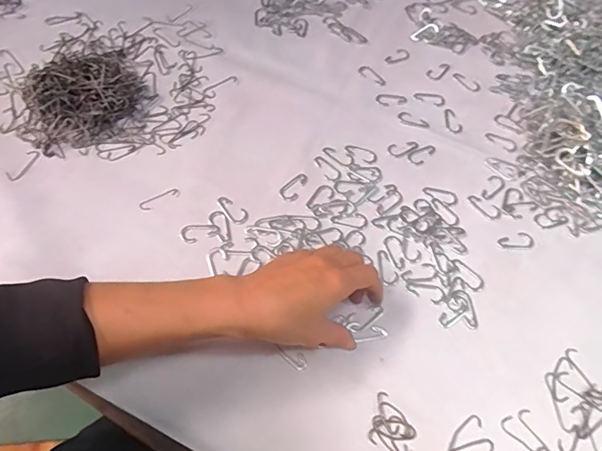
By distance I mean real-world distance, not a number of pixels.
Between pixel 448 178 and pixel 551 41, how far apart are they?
0.863ft

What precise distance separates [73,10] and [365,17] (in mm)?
375

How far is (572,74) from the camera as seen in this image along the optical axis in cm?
56.6

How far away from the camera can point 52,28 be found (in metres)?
0.566

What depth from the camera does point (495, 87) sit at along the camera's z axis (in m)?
0.563

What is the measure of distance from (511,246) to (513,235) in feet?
0.045

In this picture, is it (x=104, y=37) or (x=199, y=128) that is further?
(x=104, y=37)

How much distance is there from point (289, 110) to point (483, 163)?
0.223 metres

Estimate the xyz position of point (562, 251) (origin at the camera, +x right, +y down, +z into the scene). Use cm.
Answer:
(26.1, 2.6, 45.8)

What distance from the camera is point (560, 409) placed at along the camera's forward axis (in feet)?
1.257

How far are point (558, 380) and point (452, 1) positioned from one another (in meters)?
0.507

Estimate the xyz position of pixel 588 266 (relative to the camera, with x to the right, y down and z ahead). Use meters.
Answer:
(0.282, 0.040, 0.451)

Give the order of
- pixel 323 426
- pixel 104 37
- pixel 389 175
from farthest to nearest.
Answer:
1. pixel 104 37
2. pixel 389 175
3. pixel 323 426

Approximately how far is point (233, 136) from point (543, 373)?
0.377m

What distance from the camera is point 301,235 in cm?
44.7

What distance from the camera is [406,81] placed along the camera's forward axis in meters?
0.561

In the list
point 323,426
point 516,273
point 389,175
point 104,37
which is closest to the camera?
point 323,426

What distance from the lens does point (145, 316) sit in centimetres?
30.2

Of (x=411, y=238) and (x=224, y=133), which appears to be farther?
(x=224, y=133)

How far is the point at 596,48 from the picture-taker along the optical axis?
584mm

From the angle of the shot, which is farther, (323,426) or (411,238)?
(411,238)

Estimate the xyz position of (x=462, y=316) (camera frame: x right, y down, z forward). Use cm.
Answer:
(14.7, 8.3, 41.7)

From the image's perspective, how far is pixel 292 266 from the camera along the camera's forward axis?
35.1 centimetres
